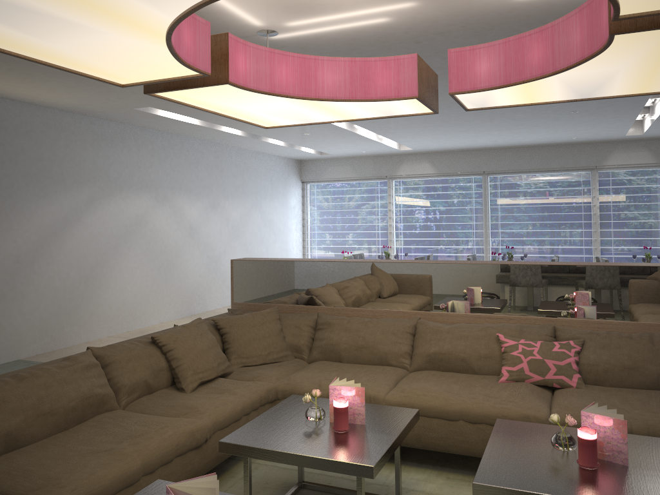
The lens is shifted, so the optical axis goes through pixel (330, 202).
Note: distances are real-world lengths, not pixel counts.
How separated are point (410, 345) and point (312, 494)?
1096 mm

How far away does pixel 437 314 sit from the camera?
3701 millimetres

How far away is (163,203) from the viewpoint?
24.6 ft

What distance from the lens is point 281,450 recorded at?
7.18ft

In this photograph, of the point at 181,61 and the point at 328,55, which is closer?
the point at 181,61

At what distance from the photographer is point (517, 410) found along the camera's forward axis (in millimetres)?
2704

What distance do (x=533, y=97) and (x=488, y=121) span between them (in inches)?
170

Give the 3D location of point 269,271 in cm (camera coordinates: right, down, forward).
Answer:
(-44, 50, 420)

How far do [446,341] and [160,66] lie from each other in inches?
86.8

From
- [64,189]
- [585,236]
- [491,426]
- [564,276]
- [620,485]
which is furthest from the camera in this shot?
[585,236]

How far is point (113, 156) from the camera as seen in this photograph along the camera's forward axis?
22.0ft

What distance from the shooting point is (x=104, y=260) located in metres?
6.52

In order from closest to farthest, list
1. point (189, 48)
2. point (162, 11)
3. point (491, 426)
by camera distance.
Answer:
point (162, 11), point (189, 48), point (491, 426)

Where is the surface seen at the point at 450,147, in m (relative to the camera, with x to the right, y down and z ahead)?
(2.02, -0.93, 9.59)

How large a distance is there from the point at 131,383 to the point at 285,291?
148cm

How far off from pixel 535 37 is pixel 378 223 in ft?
27.6

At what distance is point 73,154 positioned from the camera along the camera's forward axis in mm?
6156

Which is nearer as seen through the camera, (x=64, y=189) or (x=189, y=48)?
(x=189, y=48)

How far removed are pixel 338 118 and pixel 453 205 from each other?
7.19 metres

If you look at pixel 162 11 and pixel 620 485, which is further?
pixel 620 485

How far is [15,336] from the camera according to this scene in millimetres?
5471

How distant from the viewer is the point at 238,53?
8.39ft

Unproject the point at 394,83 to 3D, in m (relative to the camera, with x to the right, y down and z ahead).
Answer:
(0.33, -0.60, 2.88)
